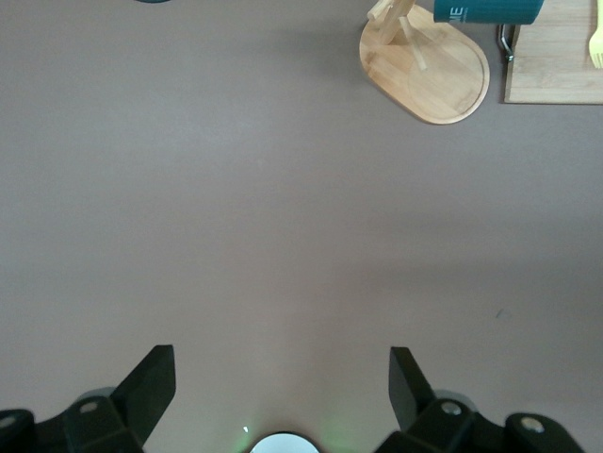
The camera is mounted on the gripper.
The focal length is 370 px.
Which is further into the scene, the spot at (516, 241) or the spot at (530, 422)? Answer in a sentence. Comparing the spot at (530, 422) and the spot at (516, 241), the more distant object is the spot at (516, 241).
depth of the spot at (59, 24)
Measure in m. Tell me briefly. The camera depth at the spot at (59, 24) is 0.585 m.
Compute the depth of the spot at (104, 48) in camera coordinates. Measure in m. Answer in a sentence. From the lens, the spot at (104, 48) is about 0.590 m away.
the depth at the spot at (434, 69) in m? Answer in a sentence. Looking through the camera, the spot at (434, 69) is about 0.572 m away.
Give me the direct distance from the spot at (530, 422) to the spot at (372, 20). Measure in m. Answer in a sentence. Going straight from the spot at (530, 422) to the spot at (372, 20) covers 0.588 m.
